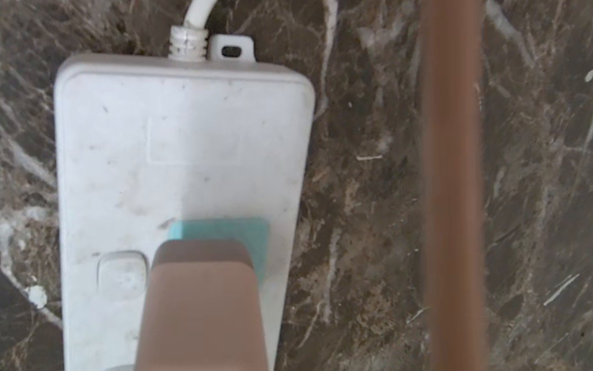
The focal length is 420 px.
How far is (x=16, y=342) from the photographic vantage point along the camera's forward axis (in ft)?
0.473

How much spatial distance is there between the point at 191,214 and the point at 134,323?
4.0cm

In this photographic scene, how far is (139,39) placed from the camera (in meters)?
0.130

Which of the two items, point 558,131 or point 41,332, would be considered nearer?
point 41,332

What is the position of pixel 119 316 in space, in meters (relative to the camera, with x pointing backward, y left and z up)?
(-0.128, 0.058, -0.040)

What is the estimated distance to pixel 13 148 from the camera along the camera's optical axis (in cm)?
12.2

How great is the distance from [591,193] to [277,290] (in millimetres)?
197

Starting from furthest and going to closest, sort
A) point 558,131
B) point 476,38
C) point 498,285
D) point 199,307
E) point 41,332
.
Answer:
point 498,285 > point 558,131 > point 476,38 > point 41,332 > point 199,307

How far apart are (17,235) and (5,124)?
39mm

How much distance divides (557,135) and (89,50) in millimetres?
222

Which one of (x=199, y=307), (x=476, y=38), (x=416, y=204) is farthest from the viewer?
(x=416, y=204)

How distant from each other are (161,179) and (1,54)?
0.063 metres

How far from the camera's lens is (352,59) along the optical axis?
0.555ft

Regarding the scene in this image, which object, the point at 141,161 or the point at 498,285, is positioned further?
the point at 498,285

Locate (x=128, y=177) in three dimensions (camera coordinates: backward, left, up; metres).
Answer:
(-0.115, 0.050, 0.002)

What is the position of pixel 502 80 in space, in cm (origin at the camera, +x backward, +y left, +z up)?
(-20.7, -8.7, 4.4)

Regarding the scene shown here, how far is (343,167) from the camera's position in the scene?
7.30 inches

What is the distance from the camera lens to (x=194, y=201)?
0.127 meters

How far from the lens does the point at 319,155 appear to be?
0.583 ft

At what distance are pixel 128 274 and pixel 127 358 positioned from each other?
32mm

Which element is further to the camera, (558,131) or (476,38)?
(558,131)

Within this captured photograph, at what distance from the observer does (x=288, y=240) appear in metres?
0.148

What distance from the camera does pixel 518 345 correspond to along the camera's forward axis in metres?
0.289
